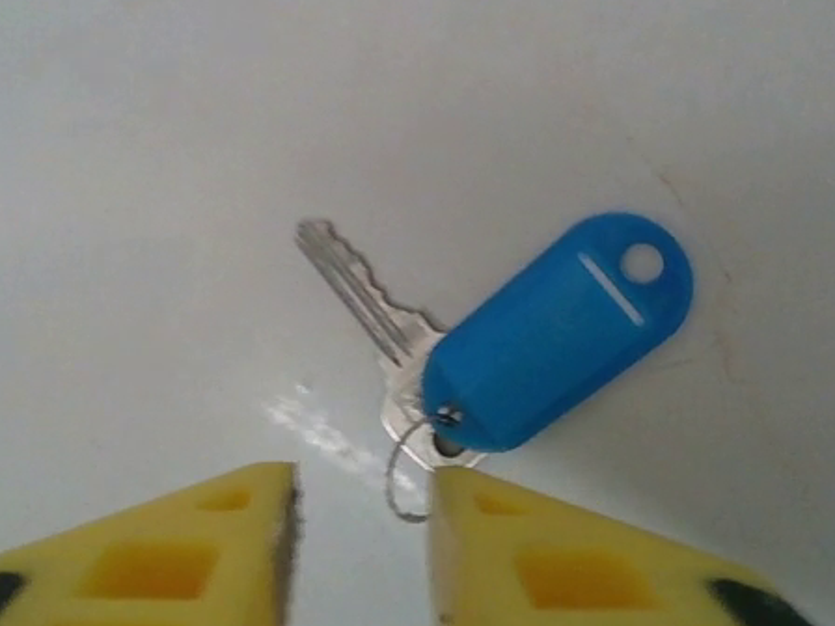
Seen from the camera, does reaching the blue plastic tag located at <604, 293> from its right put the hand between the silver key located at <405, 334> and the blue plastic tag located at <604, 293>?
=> no
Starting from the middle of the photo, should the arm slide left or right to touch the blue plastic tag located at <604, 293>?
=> right
